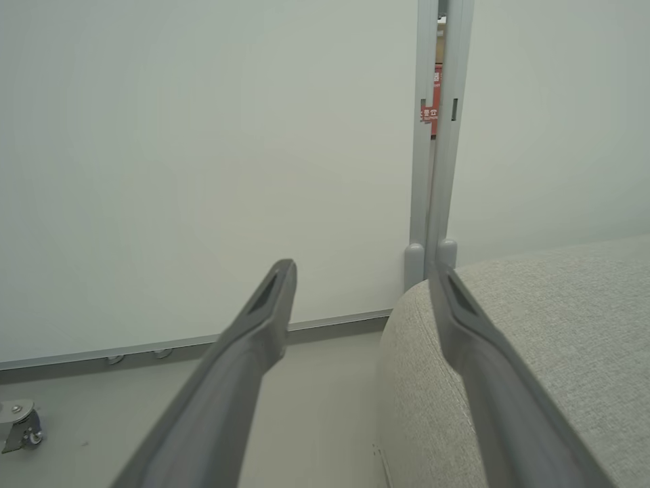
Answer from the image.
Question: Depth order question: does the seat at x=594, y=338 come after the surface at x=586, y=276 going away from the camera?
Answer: no

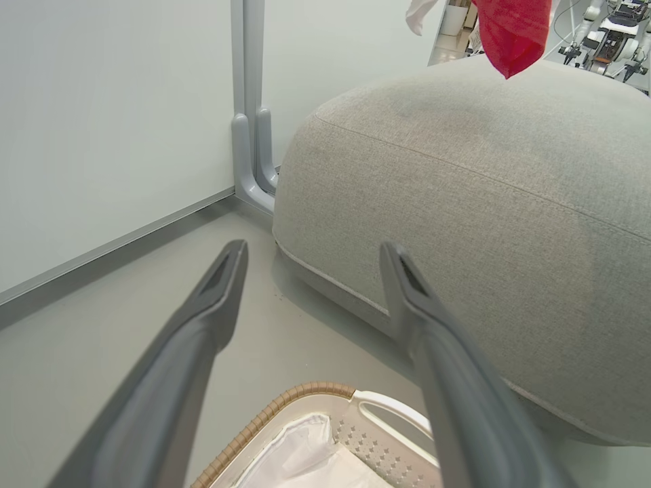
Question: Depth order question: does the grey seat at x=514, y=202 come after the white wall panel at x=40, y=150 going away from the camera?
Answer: no

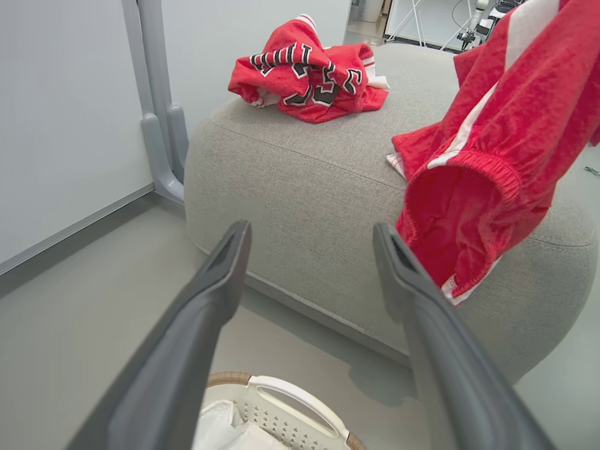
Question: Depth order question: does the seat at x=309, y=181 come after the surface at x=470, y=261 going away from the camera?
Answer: yes

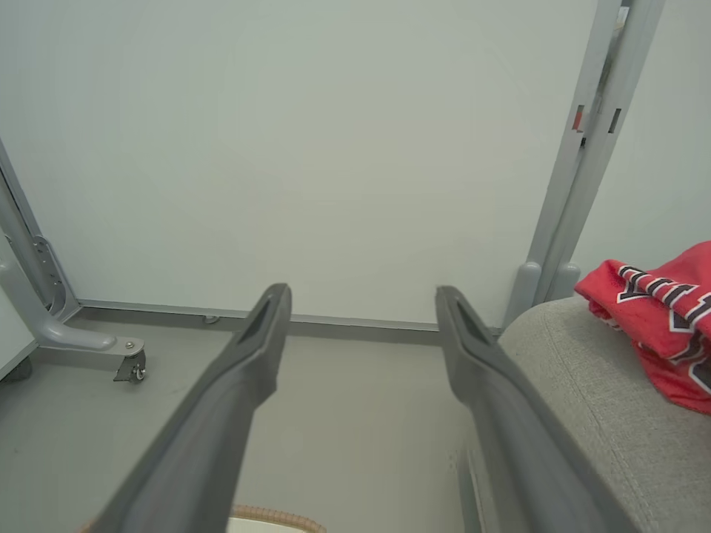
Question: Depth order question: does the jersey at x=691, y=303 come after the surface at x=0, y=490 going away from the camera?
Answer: no

